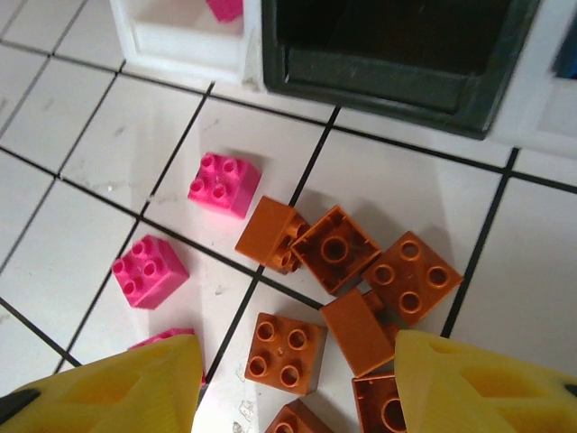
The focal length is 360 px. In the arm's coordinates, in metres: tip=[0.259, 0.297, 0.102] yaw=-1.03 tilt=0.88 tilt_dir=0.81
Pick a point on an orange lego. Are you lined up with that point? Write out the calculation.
Orange lego: at (287, 347)
Where the gripper would land if lowered straight down: (341, 353)
Error right in the picture ~ -0.027 m
Error up in the picture ~ 0.003 m
Picture right, in the arm's axes = (cos(yaw), sin(yaw)) = (cos(-1.03), sin(-1.03)) = (0.515, -0.857)
Picture up, in the arm's axes = (-sin(yaw), cos(yaw)) = (0.857, 0.515)
Move = error right * picture right + error up * picture up = -0.027 * (0.515, -0.857) + 0.003 * (0.857, 0.515) = (-0.011, 0.025) m
Target = tip + move = (0.259, 0.297) + (-0.011, 0.025) = (0.248, 0.322) m
Length of the move = sqrt((-0.011)**2 + 0.025**2) = 0.027 m
Lined up (within 0.02 m)? 0.027 >= 0.02, so no
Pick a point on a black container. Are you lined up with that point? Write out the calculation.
Black container: at (425, 62)
Where the gripper would land if lowered straight down: (341, 353)
Error right in the picture ~ 0.051 m
Error up in the picture ~ 0.122 m
Picture right, in the arm's axes = (cos(yaw), sin(yaw)) = (cos(-1.03), sin(-1.03)) = (0.515, -0.857)
Picture up, in the arm's axes = (-sin(yaw), cos(yaw)) = (0.857, 0.515)
Move = error right * picture right + error up * picture up = 0.051 * (0.515, -0.857) + 0.122 * (0.857, 0.515) = (0.131, 0.019) m
Target = tip + move = (0.259, 0.297) + (0.131, 0.019) = (0.390, 0.316) m
Length of the move = sqrt(0.131**2 + 0.019**2) = 0.132 m
Lined up (within 0.02 m)? 0.132 >= 0.02, so no
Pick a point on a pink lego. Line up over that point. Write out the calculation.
Pink lego: at (149, 272)
Where the gripper would land if lowered straight down: (341, 353)
Error right in the picture ~ -0.110 m
Error up in the picture ~ 0.046 m
Picture right, in the arm's axes = (cos(yaw), sin(yaw)) = (cos(-1.03), sin(-1.03)) = (0.515, -0.857)
Picture up, in the arm's axes = (-sin(yaw), cos(yaw)) = (0.857, 0.515)
Move = error right * picture right + error up * picture up = -0.110 * (0.515, -0.857) + 0.046 * (0.857, 0.515) = (-0.017, 0.118) m
Target = tip + move = (0.259, 0.297) + (-0.017, 0.118) = (0.242, 0.415) m
Length of the move = sqrt((-0.017)**2 + 0.118**2) = 0.119 m
Lined up before the move (within 0.02 m)? 0.119 >= 0.02, so no
